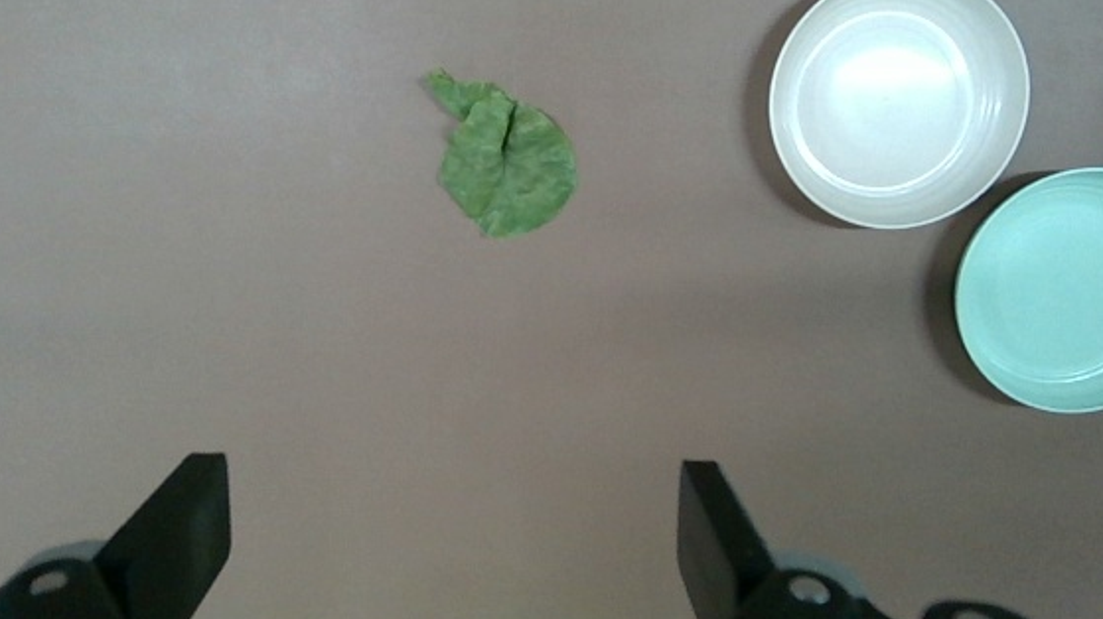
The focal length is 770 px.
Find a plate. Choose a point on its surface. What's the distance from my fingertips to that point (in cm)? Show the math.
Where the fingertips would meet: pixel (455, 498), depth ≈ 16.4 cm
Plate: pixel (898, 91), depth ≈ 59.6 cm
Forward = object depth − fingertip depth = 59.6 − 16.4 = 43.2 cm
Right of the fingertips ≈ 32.0 cm
Down from the fingertips ≈ -15.5 cm
Straight-line distance = √(forward² + right² + down²) = √(43.2² + 32.0² + (-15.5)²) = 56.0 cm
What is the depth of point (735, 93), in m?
0.605
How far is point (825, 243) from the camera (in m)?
0.619
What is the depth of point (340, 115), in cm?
61.0
